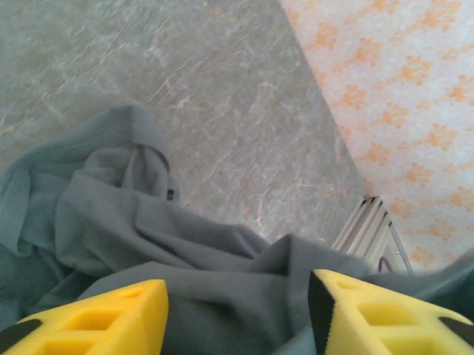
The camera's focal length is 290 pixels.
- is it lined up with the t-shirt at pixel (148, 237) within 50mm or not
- No
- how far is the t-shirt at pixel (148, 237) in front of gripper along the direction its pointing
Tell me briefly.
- Looks like 124mm.
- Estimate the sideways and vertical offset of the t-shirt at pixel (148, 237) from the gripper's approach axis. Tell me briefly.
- Move 73mm to the left and 77mm down.
